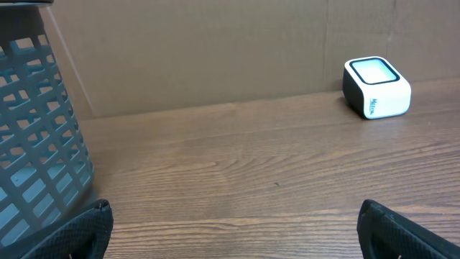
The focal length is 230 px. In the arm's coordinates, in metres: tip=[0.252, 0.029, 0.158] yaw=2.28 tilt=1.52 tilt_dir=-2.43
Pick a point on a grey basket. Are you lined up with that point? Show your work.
Grey basket: pixel (47, 170)
Where the gripper would land, going straight down: below the image
Gap right in the image ~ -0.231 m
Gap up in the image ~ 0.151 m
Image right, in the arm's axes = (cos(yaw), sin(yaw)) = (cos(2.28), sin(2.28)) = (-0.651, 0.759)
Image up, in the arm's axes = (-sin(yaw), cos(yaw)) = (-0.759, -0.651)
Move = gap right * image right + gap up * image up = -0.231 * (-0.651, 0.759) + 0.151 * (-0.759, -0.651) = (0.036, -0.274) m
Goal = tip + move = (0.252, 0.029) + (0.036, -0.274) = (0.288, -0.245) m
Distance to move = sqrt(0.036**2 + (-0.274)**2) = 0.276 m
Lined up (within 0.02 m)? 0.276 >= 0.02, so no
